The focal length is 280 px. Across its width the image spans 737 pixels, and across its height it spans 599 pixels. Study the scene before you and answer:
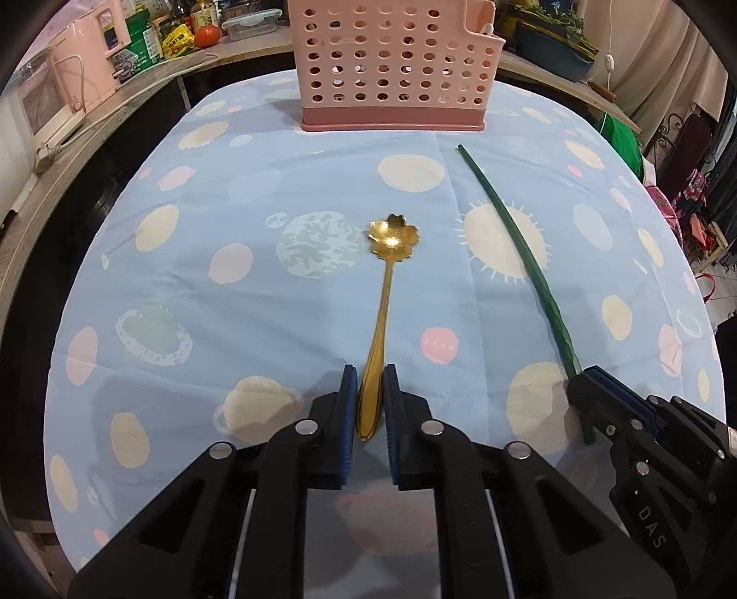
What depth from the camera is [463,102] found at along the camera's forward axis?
0.210 meters

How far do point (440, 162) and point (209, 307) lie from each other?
195 millimetres

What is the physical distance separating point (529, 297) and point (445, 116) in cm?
18.9

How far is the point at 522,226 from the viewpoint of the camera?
0.173 meters

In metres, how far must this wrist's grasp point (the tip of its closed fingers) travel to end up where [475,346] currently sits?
0.055

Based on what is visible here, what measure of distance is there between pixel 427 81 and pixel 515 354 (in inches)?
8.98

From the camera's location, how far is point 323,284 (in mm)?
150

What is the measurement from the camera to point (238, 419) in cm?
11.6

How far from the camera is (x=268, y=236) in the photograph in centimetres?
16.5

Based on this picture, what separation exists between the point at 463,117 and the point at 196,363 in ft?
0.970

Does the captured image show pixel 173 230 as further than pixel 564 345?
Yes

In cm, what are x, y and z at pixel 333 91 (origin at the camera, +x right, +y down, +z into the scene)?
(-3.1, -17.9, 19.5)

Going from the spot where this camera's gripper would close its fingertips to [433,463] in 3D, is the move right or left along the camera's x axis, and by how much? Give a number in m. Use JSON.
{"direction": "right", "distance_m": 0.018}

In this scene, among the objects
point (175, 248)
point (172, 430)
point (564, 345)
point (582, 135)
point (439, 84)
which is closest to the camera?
point (172, 430)

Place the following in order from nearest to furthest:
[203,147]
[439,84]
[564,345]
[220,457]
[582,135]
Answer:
[220,457] → [564,345] → [439,84] → [203,147] → [582,135]

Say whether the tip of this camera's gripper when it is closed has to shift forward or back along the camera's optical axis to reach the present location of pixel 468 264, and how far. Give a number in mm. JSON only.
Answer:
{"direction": "forward", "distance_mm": 27}

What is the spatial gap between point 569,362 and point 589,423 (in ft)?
0.127

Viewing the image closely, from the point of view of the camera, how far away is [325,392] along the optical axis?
0.408ft

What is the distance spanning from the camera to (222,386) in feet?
0.403

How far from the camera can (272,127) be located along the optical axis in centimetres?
23.2

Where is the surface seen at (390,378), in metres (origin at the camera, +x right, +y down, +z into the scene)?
(0.009, 0.032, 0.111)

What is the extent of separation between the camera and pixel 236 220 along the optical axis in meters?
0.171

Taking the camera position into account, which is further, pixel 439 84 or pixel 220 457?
pixel 439 84

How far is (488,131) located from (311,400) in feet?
0.946

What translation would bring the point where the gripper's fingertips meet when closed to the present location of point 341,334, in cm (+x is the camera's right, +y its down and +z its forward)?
(-1.4, -1.7, 0.7)

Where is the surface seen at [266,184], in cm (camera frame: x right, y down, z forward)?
(-7.6, -8.5, 18.8)

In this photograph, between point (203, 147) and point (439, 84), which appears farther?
point (203, 147)
